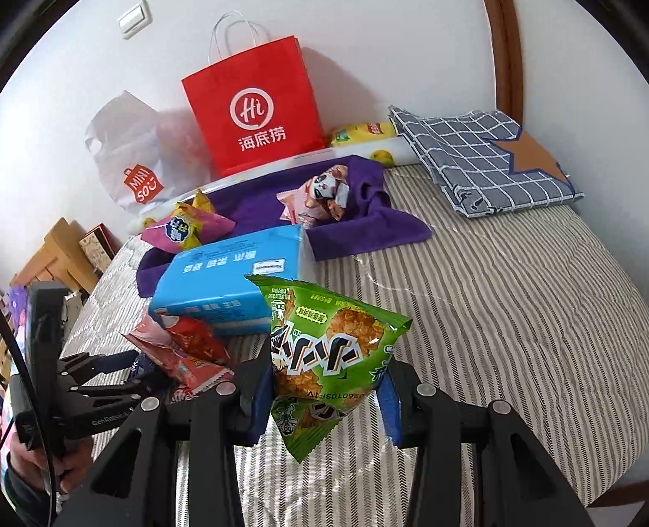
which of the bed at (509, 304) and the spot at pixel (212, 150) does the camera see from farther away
the spot at pixel (212, 150)

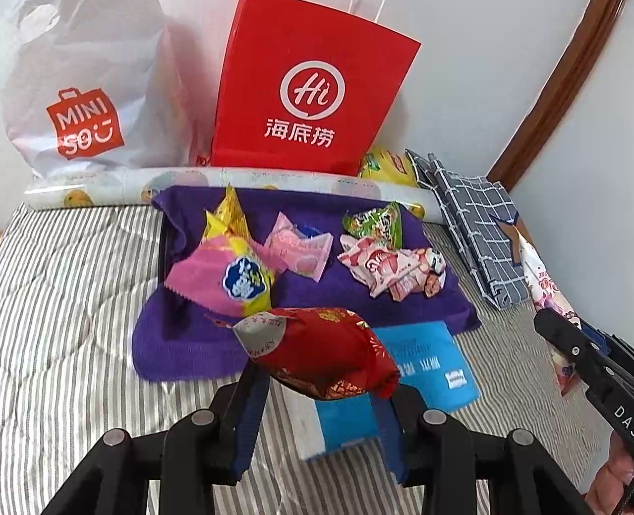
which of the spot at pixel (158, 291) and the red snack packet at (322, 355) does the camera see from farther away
the spot at pixel (158, 291)

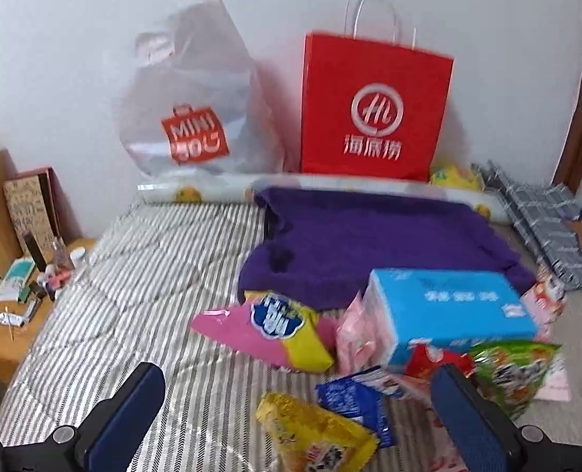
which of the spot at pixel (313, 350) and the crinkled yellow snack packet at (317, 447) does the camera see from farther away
the spot at pixel (313, 350)

